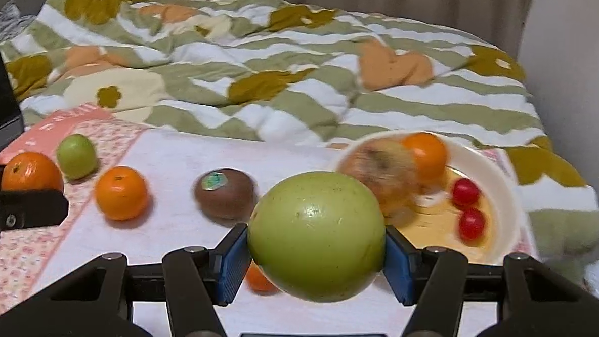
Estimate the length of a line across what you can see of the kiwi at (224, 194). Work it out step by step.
True size ≈ 5.5 cm
Endpoints: (212, 220), (237, 170)
Size in pixels = √((237 − 212)² + (220 − 170)²) = 56 px
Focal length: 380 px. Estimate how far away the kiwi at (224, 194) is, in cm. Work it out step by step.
Depth = focal length × true size / size in pixels = 380 × 5.5 / 56 = 37.3 cm
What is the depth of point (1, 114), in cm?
76.0
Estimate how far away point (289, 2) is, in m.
1.36
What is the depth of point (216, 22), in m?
1.15
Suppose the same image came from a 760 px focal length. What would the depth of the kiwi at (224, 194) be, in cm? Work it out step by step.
Depth = focal length × true size / size in pixels = 760 × 5.5 / 56 = 74.6 cm
